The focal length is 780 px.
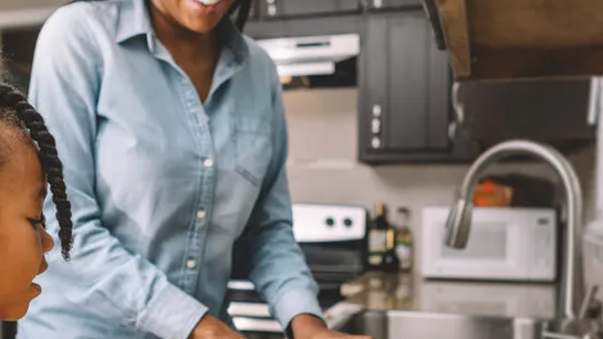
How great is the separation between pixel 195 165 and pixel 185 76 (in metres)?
0.14

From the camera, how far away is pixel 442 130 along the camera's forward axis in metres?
3.41

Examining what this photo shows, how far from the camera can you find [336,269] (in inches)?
136

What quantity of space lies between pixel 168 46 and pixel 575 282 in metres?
0.92

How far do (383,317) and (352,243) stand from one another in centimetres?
143

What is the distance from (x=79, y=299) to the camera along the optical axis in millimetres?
1092

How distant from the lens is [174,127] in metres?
1.16

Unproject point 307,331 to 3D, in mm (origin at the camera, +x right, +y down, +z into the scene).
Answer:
(7, 237, 1137)

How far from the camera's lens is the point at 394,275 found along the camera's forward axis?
348 cm

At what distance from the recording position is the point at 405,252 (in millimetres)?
3593

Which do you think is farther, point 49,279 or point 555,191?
point 555,191

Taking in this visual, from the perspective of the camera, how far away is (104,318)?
113cm

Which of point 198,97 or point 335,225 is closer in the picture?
point 198,97

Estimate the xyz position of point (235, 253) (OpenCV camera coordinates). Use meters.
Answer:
(-0.12, 0.15, 1.38)

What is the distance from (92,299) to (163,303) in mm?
123

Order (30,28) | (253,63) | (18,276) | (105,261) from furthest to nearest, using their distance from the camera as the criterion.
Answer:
(30,28) > (253,63) > (105,261) > (18,276)

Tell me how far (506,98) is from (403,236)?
3.36 feet

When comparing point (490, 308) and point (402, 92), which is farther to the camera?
point (402, 92)

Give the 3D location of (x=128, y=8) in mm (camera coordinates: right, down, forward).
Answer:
(-270, -252, 1198)

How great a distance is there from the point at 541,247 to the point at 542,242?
0.9 inches

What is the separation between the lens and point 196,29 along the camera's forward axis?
3.89ft

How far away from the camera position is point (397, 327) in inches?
83.6

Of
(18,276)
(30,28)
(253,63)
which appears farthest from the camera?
(30,28)
